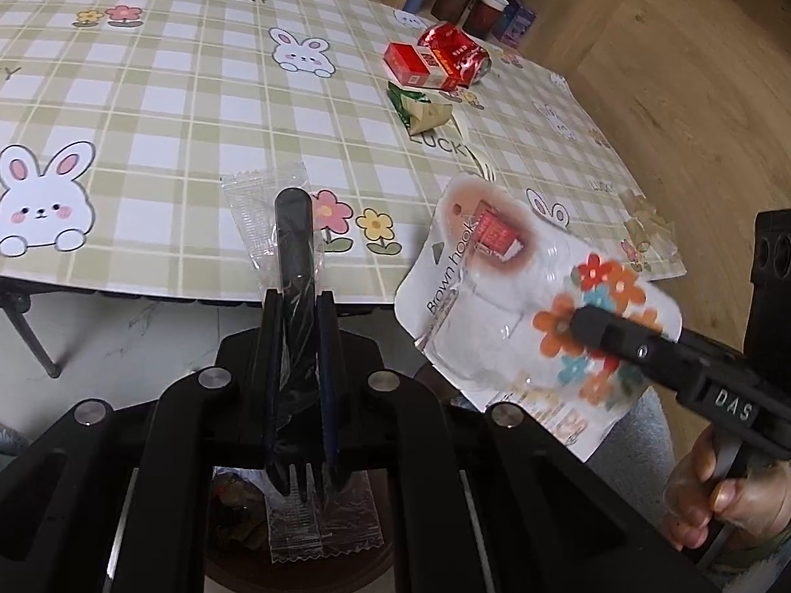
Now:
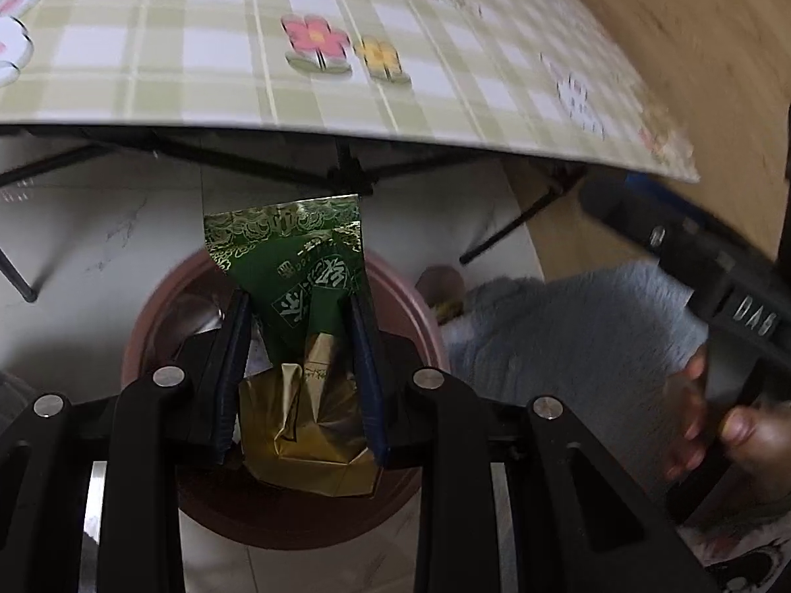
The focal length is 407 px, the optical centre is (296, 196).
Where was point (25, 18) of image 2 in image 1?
[84, 182]
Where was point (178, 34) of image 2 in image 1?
[215, 213]
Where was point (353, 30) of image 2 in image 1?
[357, 201]
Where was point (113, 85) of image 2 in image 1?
[165, 263]
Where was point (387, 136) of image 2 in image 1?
[377, 302]
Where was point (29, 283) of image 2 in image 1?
[54, 361]
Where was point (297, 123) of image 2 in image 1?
hidden
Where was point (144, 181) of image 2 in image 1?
hidden
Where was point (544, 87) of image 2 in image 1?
hidden
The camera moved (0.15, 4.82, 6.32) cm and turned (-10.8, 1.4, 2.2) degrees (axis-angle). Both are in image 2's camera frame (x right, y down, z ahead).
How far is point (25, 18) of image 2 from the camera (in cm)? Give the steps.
Same point in image 1: (84, 182)
Lens distortion: too large to triangulate
Depth by eye ~ 16.9 cm
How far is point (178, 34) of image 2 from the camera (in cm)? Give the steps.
Same point in image 1: (215, 213)
Lens distortion: too large to triangulate
Depth by eye ~ 19.3 cm
